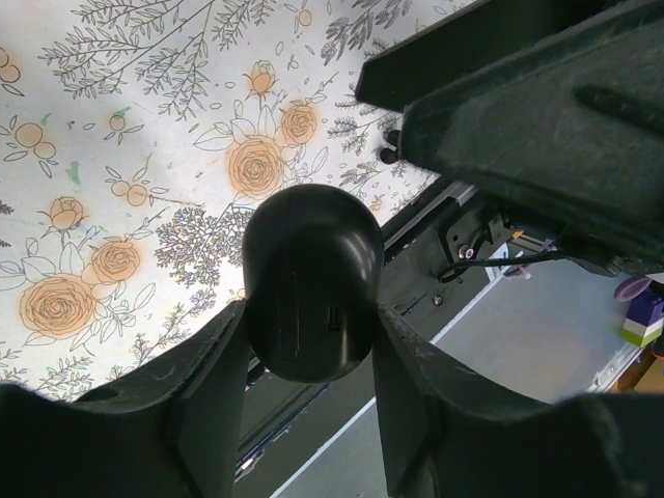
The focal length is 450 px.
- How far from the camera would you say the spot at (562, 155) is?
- 8.8 cm.
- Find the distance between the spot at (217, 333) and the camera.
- 10.8 cm.
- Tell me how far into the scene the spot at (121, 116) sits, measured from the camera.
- 24.2 cm.
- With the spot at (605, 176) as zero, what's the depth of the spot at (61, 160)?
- 14.1 cm.
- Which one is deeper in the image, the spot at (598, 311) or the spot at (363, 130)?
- The spot at (598, 311).
